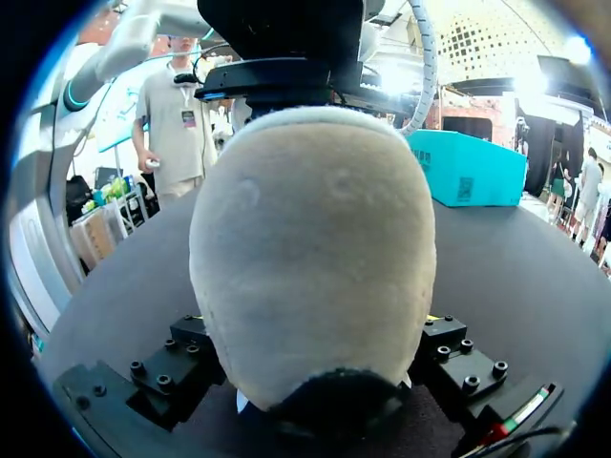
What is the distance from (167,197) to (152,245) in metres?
0.671

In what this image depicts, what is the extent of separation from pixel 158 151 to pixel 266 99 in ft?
3.067

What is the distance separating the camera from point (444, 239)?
222 millimetres

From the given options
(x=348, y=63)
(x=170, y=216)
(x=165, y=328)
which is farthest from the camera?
(x=170, y=216)

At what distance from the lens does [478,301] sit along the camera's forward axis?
127 mm

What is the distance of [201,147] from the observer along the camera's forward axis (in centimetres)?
82.4

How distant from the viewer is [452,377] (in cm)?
4.1

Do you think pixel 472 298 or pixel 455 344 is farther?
pixel 472 298

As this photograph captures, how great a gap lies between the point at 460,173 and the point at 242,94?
14.19 inches

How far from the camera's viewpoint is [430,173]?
36.1 cm

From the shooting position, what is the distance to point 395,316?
46 millimetres

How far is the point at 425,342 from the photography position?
2.45 inches

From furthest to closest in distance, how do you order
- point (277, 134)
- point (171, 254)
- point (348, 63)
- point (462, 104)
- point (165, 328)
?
point (462, 104) > point (171, 254) > point (165, 328) > point (348, 63) > point (277, 134)

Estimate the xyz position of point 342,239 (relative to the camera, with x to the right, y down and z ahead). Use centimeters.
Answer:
(0.5, 0.1, 4.4)

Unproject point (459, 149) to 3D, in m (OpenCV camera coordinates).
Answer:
(0.245, -0.150, 0.265)

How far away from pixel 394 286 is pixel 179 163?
100.8 centimetres

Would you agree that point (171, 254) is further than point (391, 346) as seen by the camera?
Yes

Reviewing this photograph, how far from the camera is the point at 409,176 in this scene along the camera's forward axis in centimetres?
4.7

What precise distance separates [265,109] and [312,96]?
0.027m

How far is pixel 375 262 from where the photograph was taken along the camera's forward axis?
0.045m

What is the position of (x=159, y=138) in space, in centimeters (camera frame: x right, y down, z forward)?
(-72.2, -43.5, 61.5)

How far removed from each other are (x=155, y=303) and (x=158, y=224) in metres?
0.261

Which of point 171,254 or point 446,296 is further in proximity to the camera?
point 171,254
